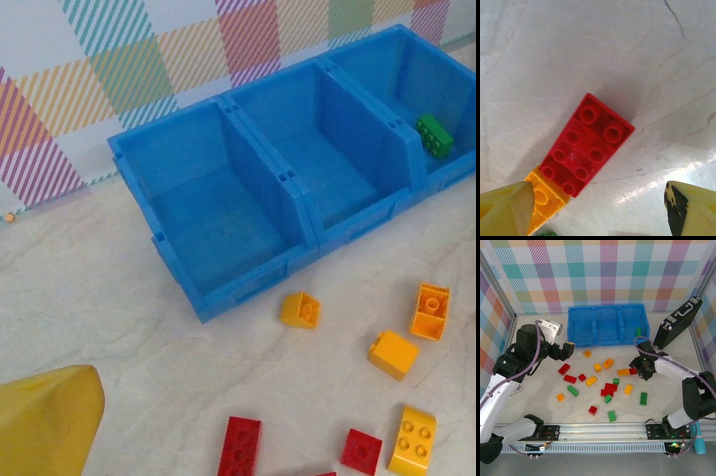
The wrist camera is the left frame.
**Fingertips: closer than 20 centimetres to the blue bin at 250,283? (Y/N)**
N

